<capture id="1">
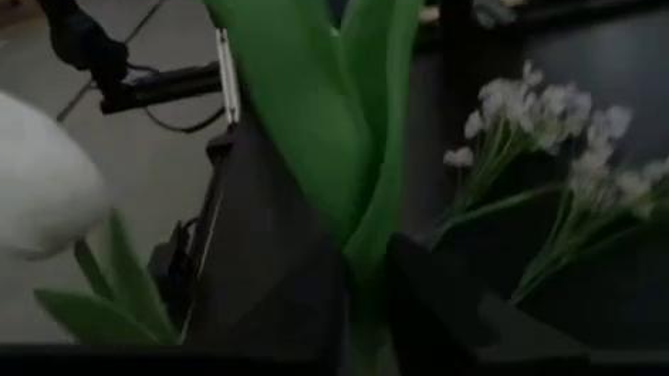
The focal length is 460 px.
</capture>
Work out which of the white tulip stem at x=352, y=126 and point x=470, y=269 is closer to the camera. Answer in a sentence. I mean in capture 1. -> The white tulip stem at x=352, y=126 is nearer the lens.
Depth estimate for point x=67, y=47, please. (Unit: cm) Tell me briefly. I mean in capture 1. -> Close to 72.6 cm.
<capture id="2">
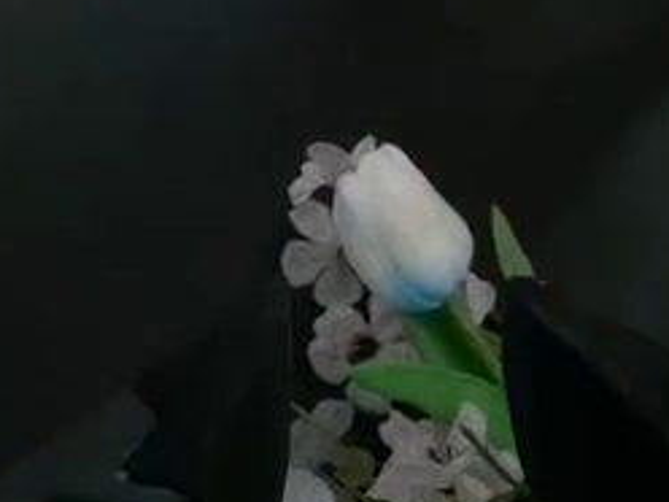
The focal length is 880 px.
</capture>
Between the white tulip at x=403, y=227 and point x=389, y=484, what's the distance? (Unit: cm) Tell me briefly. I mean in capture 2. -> Best guess: 6.7 cm.
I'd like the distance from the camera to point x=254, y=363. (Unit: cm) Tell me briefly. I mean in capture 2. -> Approximately 8.2 cm.
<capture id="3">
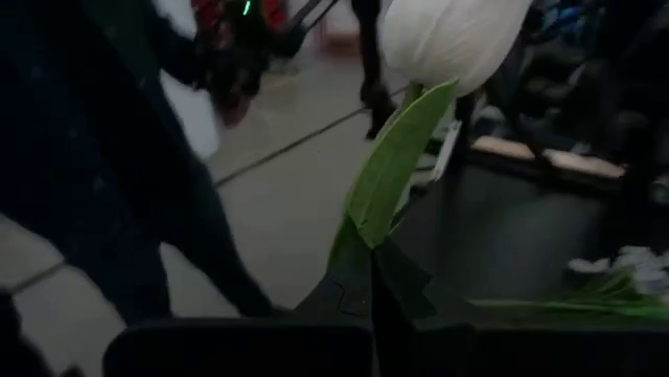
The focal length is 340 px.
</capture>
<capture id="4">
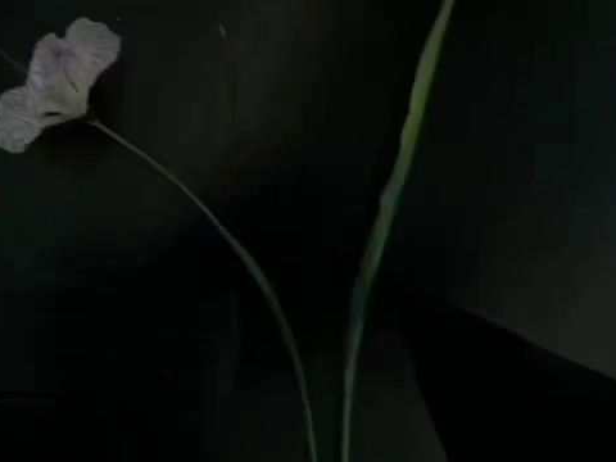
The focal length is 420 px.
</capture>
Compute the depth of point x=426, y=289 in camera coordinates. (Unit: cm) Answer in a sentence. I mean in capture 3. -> I'd estimate 6.8 cm.
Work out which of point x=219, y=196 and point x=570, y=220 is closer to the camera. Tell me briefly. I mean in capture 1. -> Point x=570, y=220, I think.
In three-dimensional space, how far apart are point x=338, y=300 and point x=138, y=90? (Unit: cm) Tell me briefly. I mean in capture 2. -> roughly 11.2 cm
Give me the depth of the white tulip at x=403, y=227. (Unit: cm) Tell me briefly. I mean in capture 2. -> Somewhere near 24.2 cm.
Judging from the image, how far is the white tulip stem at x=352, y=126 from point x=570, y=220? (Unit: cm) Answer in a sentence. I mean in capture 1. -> I get 39.3 cm.
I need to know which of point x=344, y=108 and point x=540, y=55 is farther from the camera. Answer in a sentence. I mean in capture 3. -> My answer is point x=344, y=108.
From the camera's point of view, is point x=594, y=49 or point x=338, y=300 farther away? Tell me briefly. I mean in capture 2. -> point x=594, y=49
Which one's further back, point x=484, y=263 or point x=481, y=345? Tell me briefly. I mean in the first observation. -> Point x=484, y=263, I'd say.
